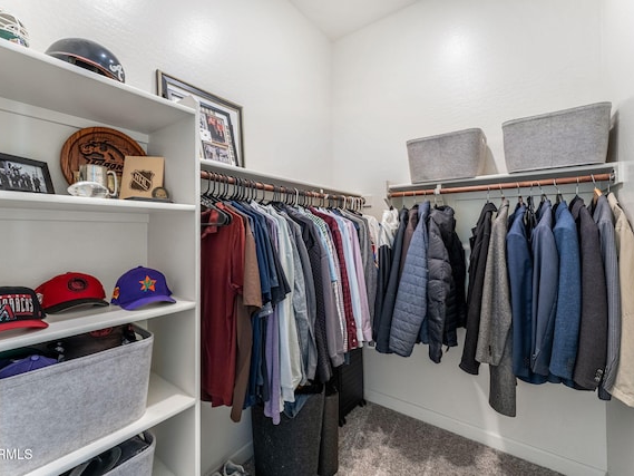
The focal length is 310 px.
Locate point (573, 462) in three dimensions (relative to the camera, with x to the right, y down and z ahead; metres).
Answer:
(1.44, 1.26, 1.78)

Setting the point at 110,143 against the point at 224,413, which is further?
the point at 224,413

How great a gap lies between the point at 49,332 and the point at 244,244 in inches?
23.8

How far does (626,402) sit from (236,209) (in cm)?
173

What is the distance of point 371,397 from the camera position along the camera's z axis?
248 cm

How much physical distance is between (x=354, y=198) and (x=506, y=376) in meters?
1.36

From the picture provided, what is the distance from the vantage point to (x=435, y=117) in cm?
219

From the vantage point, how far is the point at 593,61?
1722 mm

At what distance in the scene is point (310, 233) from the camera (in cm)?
147

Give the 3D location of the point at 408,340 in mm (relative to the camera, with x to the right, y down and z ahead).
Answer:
(488, 551, 1670)

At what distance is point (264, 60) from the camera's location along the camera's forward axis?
6.52 feet

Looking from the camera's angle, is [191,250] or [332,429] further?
[332,429]

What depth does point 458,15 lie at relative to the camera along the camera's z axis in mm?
2092

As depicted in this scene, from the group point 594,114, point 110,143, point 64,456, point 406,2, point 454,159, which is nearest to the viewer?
point 64,456

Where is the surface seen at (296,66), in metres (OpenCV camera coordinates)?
(-0.15, -1.26, 2.26)

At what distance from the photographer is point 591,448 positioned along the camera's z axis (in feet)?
5.71

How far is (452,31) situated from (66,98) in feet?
7.48

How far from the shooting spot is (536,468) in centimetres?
184

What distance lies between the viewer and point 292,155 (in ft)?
7.31

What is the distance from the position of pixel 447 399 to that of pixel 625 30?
2.19m

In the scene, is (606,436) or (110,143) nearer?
(110,143)

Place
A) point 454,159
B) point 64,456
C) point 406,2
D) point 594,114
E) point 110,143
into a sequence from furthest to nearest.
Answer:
point 406,2 → point 454,159 → point 594,114 → point 110,143 → point 64,456

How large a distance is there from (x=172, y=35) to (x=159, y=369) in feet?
5.06
